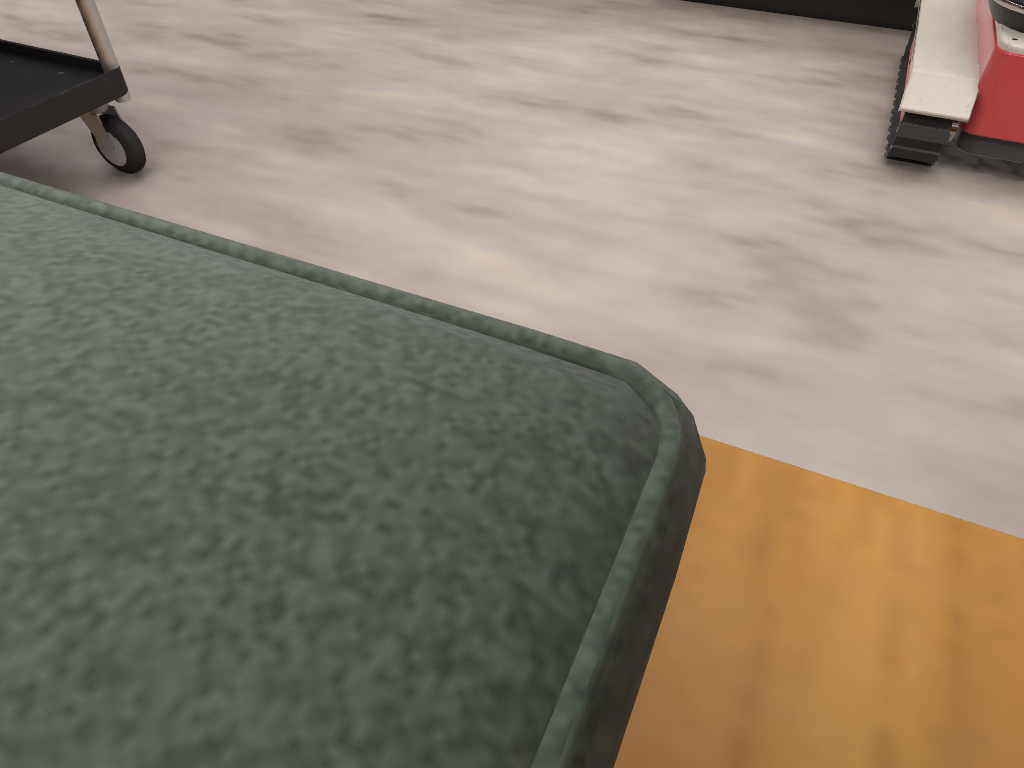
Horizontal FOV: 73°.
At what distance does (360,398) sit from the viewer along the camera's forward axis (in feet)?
0.48

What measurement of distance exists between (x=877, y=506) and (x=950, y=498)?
0.08 m

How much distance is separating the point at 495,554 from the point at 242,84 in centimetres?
162.6

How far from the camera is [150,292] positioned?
0.17 metres

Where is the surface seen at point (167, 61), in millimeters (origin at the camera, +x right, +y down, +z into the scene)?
(-783, -733, 1581)

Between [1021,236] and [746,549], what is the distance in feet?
2.57

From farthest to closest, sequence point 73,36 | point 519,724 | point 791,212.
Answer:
point 73,36 → point 791,212 → point 519,724

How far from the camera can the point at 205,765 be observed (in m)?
0.09

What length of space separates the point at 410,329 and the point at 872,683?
59.3cm

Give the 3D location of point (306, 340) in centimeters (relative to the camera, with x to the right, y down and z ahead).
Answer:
(-4.7, -1.0, 15.9)

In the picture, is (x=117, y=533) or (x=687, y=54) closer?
(x=117, y=533)

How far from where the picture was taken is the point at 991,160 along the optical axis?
1247 millimetres

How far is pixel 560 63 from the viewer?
1.58 m

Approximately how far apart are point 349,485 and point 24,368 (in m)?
0.07

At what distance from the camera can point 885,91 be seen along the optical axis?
1466 mm

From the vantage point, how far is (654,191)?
3.828 ft

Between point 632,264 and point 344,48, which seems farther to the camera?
point 344,48

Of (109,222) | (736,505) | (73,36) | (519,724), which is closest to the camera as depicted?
(519,724)

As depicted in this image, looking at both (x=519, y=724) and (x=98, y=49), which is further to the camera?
(x=98, y=49)

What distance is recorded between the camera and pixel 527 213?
111.6 cm

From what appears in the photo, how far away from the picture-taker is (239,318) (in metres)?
0.16

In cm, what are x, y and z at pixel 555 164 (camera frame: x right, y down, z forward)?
(7.7, -38.9, 123.4)

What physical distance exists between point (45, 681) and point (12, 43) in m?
1.47
